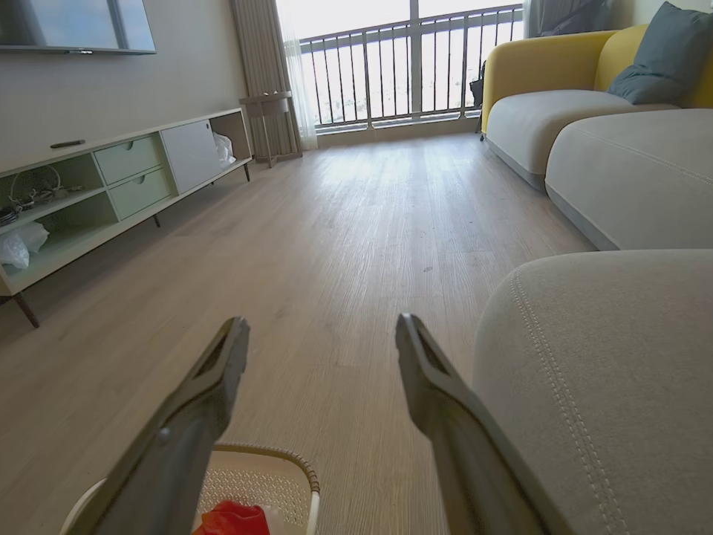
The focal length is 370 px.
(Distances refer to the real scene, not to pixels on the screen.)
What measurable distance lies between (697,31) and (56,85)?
2380 mm

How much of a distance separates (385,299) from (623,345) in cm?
74.8

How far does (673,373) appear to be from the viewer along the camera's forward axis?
0.951ft

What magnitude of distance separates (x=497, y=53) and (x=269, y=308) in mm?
2151

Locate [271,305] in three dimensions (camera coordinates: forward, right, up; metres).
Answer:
(1.087, -0.256, -0.116)

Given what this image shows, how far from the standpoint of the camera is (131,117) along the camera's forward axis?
182.1cm

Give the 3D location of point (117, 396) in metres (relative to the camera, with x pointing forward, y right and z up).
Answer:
(0.806, -0.560, -0.304)

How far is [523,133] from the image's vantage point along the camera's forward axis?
1.671 meters

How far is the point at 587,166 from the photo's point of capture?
1.120 m

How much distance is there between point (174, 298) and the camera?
118.9cm

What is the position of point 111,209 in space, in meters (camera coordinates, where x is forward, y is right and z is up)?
(1.370, -0.978, 0.234)

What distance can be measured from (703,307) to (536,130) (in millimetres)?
1381

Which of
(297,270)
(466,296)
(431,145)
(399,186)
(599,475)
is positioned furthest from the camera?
(431,145)

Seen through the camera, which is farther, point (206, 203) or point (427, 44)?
point (427, 44)

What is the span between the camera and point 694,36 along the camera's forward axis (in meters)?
1.236

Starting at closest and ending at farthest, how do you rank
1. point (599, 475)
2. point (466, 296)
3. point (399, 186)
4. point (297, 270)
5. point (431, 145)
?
point (599, 475) → point (466, 296) → point (297, 270) → point (399, 186) → point (431, 145)

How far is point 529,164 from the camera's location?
158.7 cm

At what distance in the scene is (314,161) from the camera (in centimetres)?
288.3

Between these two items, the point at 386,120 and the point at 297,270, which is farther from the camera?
the point at 386,120

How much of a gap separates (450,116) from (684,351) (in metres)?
3.274

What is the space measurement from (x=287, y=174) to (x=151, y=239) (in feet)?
3.707

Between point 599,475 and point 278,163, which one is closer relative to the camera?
point 599,475

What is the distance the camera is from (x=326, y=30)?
3.120 m
